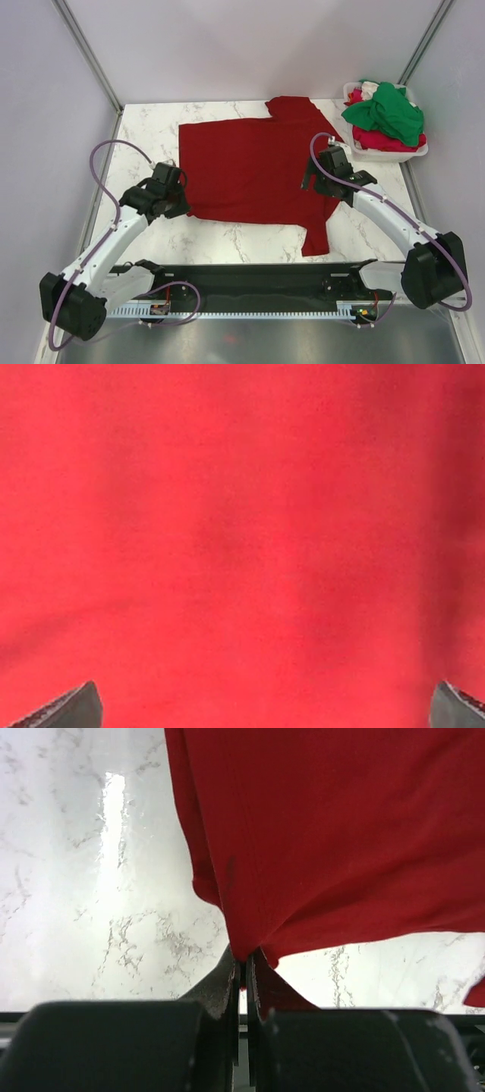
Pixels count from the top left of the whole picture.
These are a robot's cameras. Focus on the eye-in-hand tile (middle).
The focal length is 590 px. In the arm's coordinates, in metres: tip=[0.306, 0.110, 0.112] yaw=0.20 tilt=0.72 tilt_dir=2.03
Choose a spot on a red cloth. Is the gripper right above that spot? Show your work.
Red cloth: pixel (242, 481)
Spot straight below the gripper: (316, 628)
Error right in the image ≈ -0.030 m
Error up in the image ≈ 0.059 m
Image right, in the arm's axes = (cos(yaw), sin(yaw)) = (cos(0.20), sin(0.20)) = (0.980, 0.199)
Image up, in the arm's axes = (-sin(yaw), cos(yaw)) = (-0.199, 0.980)
Move = error right × image right + error up × image up = -0.030 × (0.980, 0.199) + 0.059 × (-0.199, 0.980) = (-0.041, 0.052) m
New position = tip + move = (0.306, 0.110) + (-0.041, 0.052) = (0.265, 0.162) m
Length of the move = √((-0.041)² + 0.052²) = 0.066 m
Lined up (within 0.02 m)? 0.066 ≥ 0.02, so no
